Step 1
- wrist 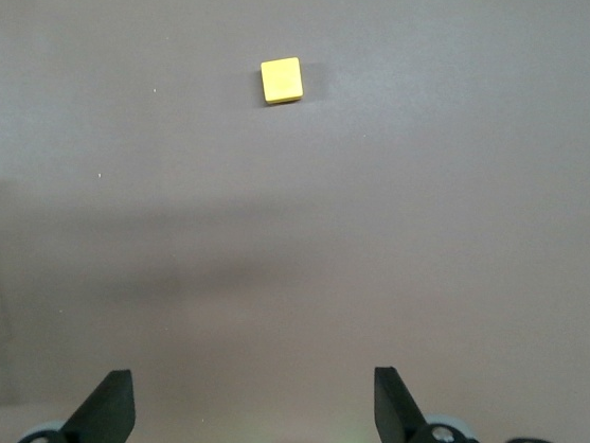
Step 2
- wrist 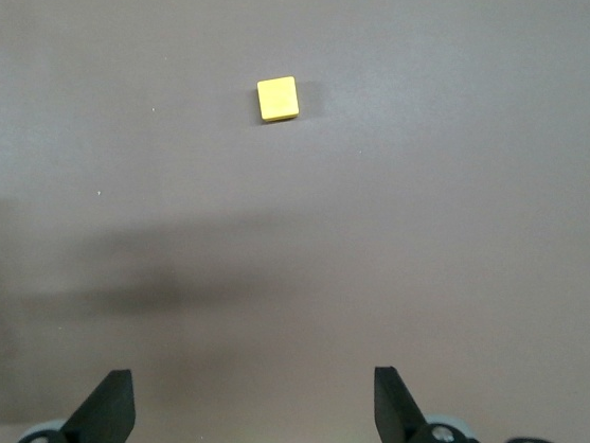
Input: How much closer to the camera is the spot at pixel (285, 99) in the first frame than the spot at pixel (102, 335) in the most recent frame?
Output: 102 mm
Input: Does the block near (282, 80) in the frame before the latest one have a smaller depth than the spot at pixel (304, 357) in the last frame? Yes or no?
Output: yes
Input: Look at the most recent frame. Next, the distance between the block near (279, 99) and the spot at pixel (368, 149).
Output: about 151 mm
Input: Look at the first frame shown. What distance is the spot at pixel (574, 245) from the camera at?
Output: about 627 mm
